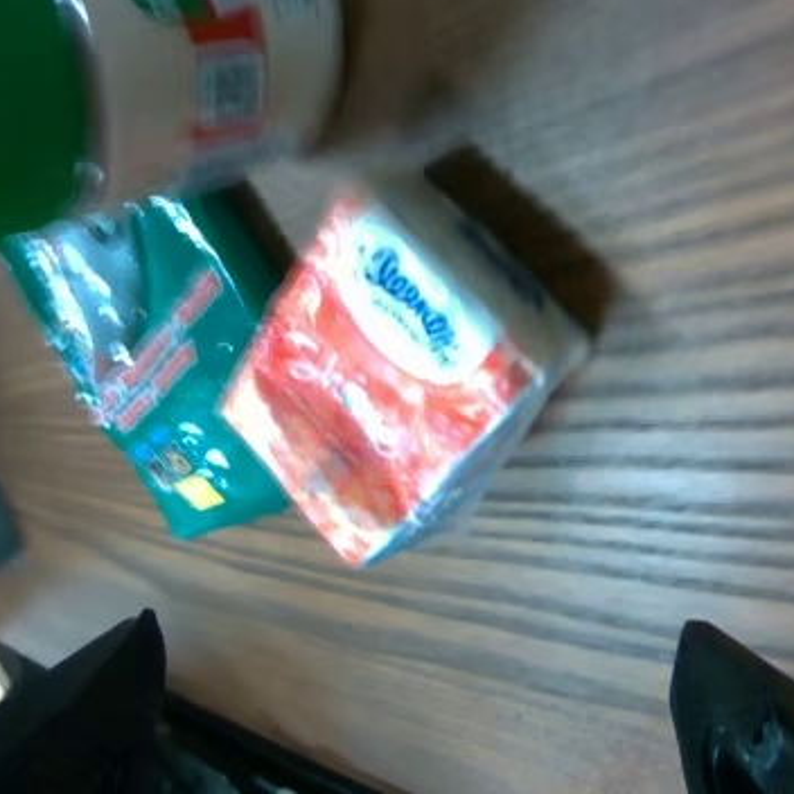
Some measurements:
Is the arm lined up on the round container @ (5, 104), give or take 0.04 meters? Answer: no
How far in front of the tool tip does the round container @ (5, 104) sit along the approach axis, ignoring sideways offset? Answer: I'd say 0.040 meters.
